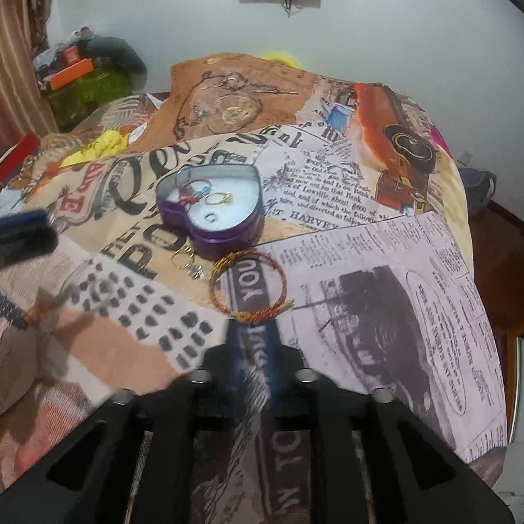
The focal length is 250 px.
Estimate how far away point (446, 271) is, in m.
0.186
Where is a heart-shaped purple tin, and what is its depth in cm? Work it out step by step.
Location: (222, 217)
Edge pixels: (161, 218), (263, 205)
Span in pixels = sqrt((263 - 161)^2 + (218 - 205)^2) = 103 px
Physical span ≈ 9.2 cm
Depth = focal length * physical span / span in pixels = 250 * 9.2 / 103 = 22.3 cm
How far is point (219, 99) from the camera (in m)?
0.486
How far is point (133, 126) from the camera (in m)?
0.770
